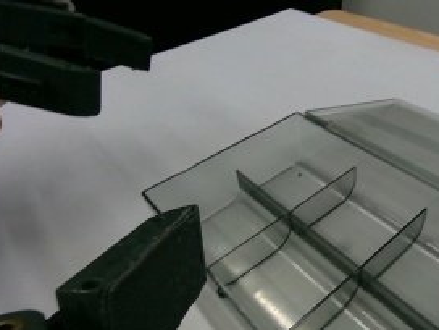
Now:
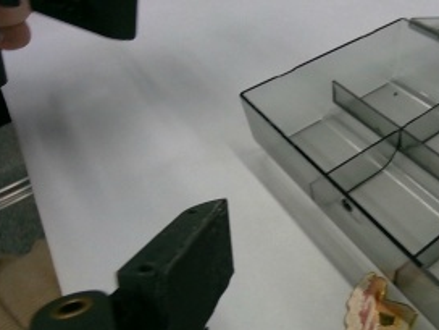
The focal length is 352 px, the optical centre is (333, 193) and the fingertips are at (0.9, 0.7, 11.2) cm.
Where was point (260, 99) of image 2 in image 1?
[162, 195]
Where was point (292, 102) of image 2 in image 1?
[198, 193]
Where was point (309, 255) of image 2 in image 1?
out of view
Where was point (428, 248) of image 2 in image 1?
[303, 321]
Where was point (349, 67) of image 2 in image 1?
[255, 155]
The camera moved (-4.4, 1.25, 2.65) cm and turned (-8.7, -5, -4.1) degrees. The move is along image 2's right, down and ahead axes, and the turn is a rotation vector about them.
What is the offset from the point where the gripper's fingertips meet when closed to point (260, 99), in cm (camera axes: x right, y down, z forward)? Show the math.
In image 1: (162, 195)
Lens distortion: small
Corrected for the turn = (162, 195) rotated by (8.7, 5, 4.1) degrees = (199, 131)
Shift in x = 199 − 260 = -61 px
Pixels from centre = 199 − 333 = -134 px
Depth = (focal length × move right − pixels from centre × move ahead) / shift = (352 × (-4.4) − (-134) × 2.65) / (-61) = (-1548.8 − (-355.1)) / (-61) = -1193.7 / (-61) = 19.6 cm
Right of the camera = (x − centre x) × depth / focal length = (260 − 333) × 19.6 / 352 = -4.1 cm
Down from the camera = (y − centre y) × depth / focal length = (99 − 193) × 19.6 / 352 = -5.2 cm
From the fingertips = (right, down, depth) − fingertips = (-4.1, -5.2, 19.6) − (0.9, 0.7, 11.2) = (-5.0, -5.9, 8.4) cm
If I closed now, would that point be between the fingertips? no
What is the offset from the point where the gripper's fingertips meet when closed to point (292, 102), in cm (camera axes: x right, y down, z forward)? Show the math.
In image 1: (198, 193)
Lens distortion: small
Corrected for the turn = (198, 193) rotated by (8.7, 5, 4.1) degrees = (233, 131)
Shift in x = 233 − 292 = -59 px
Pixels from centre = 233 − 333 = -100 px
Depth = (focal length × move right − pixels from centre × move ahead) / shift = (352 × (-4.4) − (-100) × 2.65) / (-59) = (-1548.8 − (-265)) / (-59) = -1283.8 / (-59) = 21.8 cm
Right of the camera = (x − centre x) × depth / focal length = (292 − 333) × 21.8 / 352 = -2.5 cm
Down from the camera = (y − centre y) × depth / focal length = (102 − 193) × 21.8 / 352 = -5.6 cm
From the fingertips = (right, down, depth) − fingertips = (-2.5, -5.6, 21.8) − (0.9, 0.7, 11.2) = (-3.4, -6.3, 10.6) cm
If I closed now, would that point be between the fingertips? no
